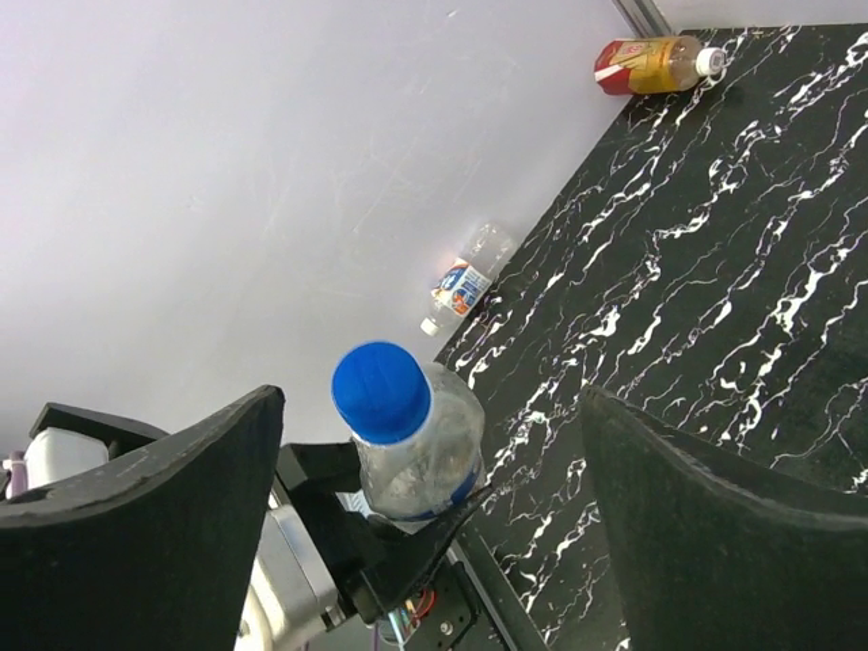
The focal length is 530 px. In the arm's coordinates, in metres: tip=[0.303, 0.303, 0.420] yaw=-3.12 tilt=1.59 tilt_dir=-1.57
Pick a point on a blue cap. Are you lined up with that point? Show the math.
Blue cap: pixel (381, 392)
Going straight down, the gripper lands at: (847, 635)
Error right in the image: about -0.024 m
Error up in the image: about 0.015 m
Image right, in the arm's axes = (cos(yaw), sin(yaw)) = (cos(-3.12), sin(-3.12)) = (-1.000, -0.022)
Image up, in the arm's axes = (-sin(yaw), cos(yaw)) = (0.022, -1.000)
Move = error right * image right + error up * image up = -0.024 * (-1.000, -0.022) + 0.015 * (0.022, -1.000) = (0.024, -0.014) m
New position = tip + move = (0.303, 0.303) + (0.024, -0.014) = (0.327, 0.289) m
Distance to move = sqrt(0.024^2 + (-0.014)^2) = 0.028 m
Lined up (within 0.02 m)? 0.028 >= 0.02, so no
